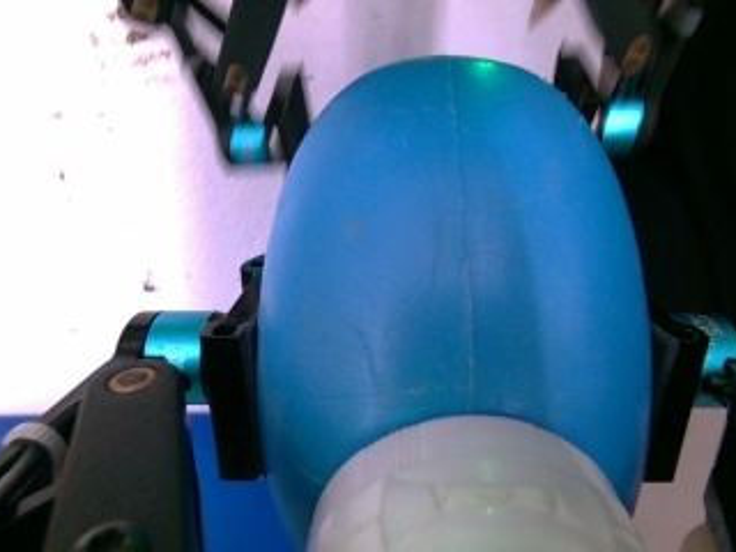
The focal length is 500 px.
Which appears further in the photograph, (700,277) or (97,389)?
(700,277)

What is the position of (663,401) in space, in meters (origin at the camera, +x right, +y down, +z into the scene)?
(0.050, 0.021, 0.083)

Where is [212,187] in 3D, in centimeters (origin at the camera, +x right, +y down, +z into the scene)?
(-8.6, -4.9, 28.1)

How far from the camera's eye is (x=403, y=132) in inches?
2.95

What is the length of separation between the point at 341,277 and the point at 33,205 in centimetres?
28.7

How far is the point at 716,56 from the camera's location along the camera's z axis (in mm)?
310

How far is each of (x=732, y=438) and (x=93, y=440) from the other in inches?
3.49

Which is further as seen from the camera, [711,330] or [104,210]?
[104,210]

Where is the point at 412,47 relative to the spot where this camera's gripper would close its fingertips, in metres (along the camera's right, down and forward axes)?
(0.009, -0.125, 0.142)

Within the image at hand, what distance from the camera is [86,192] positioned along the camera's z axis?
283mm

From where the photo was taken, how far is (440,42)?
254mm

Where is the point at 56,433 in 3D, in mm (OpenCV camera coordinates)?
(-44, 22, 71)

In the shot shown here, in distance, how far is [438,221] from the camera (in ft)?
0.229

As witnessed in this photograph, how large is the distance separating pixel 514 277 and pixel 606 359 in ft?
0.057

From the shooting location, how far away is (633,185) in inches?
13.87

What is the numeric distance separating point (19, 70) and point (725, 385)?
1.074 feet

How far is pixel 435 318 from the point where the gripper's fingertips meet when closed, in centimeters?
4.6

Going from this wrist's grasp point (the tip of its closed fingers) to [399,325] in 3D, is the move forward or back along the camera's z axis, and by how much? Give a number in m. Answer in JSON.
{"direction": "back", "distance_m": 0.046}

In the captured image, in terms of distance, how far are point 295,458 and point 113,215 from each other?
0.261m

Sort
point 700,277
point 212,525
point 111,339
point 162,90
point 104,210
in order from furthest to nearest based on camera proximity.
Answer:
1. point 700,277
2. point 111,339
3. point 104,210
4. point 162,90
5. point 212,525

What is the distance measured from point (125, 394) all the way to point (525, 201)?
6.3 cm

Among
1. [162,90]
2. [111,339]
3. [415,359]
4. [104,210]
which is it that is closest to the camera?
[415,359]

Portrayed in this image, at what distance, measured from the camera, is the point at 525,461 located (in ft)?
0.181

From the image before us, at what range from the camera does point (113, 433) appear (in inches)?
2.49

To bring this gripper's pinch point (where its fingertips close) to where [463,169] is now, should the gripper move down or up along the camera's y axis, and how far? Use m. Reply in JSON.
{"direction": "up", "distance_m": 0.023}

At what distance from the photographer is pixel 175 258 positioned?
0.966 feet

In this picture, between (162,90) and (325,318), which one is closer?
(325,318)
